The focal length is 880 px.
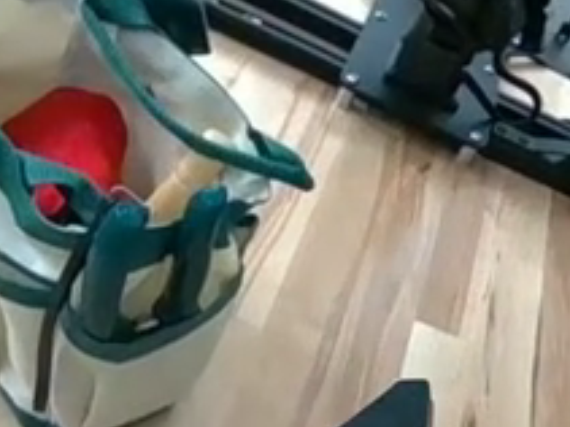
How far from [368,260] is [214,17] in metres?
0.247

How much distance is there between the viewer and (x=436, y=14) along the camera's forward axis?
0.660m

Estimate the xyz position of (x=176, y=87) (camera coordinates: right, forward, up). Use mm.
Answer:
(-48, 441, 58)

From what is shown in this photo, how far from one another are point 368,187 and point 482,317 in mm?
130

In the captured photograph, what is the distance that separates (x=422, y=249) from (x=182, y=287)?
27.9 centimetres

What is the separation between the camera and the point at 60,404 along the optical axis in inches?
16.58

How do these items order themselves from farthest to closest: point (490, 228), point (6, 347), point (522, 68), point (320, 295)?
point (522, 68)
point (490, 228)
point (320, 295)
point (6, 347)

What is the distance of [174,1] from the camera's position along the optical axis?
459 millimetres

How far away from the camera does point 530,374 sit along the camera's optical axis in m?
0.570

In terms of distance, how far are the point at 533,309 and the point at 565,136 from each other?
191 millimetres

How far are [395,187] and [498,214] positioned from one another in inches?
3.44

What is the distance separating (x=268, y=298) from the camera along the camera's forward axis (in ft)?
1.821

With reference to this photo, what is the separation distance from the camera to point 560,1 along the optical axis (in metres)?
1.716

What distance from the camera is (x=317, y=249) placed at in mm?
595

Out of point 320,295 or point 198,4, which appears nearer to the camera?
point 198,4

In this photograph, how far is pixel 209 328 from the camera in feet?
1.362

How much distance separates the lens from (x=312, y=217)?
616 millimetres

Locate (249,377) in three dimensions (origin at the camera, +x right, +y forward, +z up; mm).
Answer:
(-19, 511, -94)

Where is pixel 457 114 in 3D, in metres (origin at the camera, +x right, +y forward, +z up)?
(0.141, 0.710, 0.081)

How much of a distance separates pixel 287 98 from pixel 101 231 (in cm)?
36.7

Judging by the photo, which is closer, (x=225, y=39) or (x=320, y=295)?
(x=320, y=295)

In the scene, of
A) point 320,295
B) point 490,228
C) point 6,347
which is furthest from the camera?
point 490,228

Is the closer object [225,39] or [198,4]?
[198,4]
